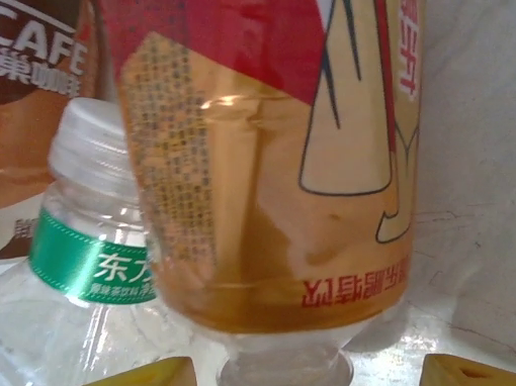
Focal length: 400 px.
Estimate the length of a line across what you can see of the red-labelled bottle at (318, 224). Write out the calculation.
Real span: about 4.9 cm
Opposite edges: (145, 224), (412, 224)
Apparent span = 412 - 145 = 267 px
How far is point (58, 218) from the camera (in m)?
0.103
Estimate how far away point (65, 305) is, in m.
0.106
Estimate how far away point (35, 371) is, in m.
0.102
